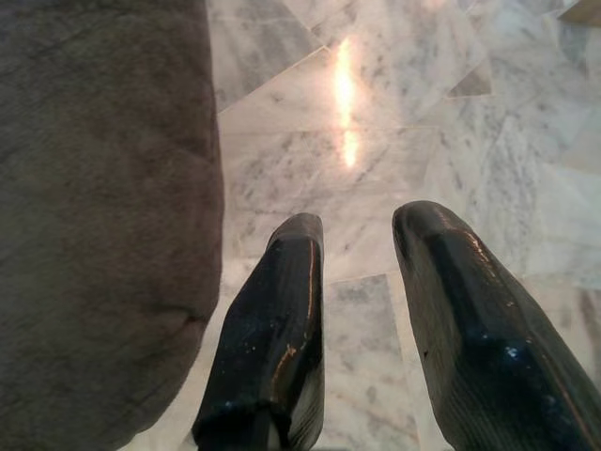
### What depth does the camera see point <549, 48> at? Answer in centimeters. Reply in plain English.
Relative to the camera, point <549, 48> sits at a depth of 100.0 centimeters.

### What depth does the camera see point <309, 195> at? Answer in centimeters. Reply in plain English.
Relative to the camera, point <309, 195> sits at a depth of 73.3 centimeters.

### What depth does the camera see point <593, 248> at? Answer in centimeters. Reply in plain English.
Relative to the camera, point <593, 248> sits at a depth of 93.0 centimeters.

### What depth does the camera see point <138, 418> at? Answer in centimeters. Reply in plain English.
Relative to the camera, point <138, 418> sits at a depth of 13.9 centimeters.

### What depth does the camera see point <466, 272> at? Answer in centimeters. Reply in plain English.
Relative to the camera, point <466, 272> sits at a depth of 6.5 centimeters.

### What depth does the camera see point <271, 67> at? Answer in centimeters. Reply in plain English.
Relative to the camera, point <271, 67> sits at a depth of 76.4 centimeters.

